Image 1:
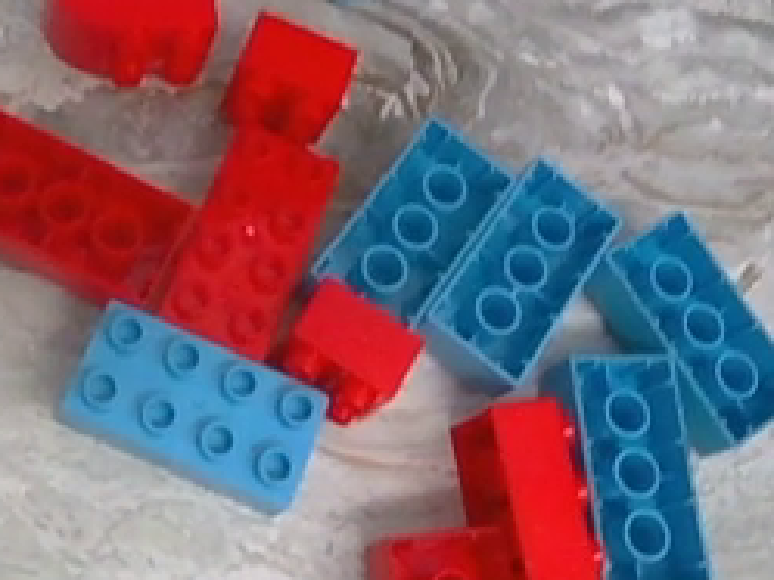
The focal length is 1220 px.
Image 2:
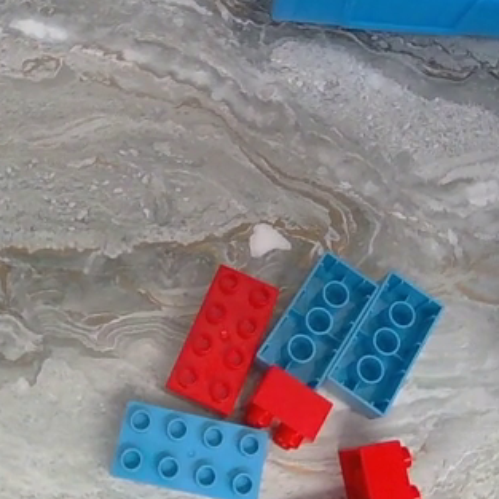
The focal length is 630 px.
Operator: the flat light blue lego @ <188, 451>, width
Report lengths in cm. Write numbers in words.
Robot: three centimetres
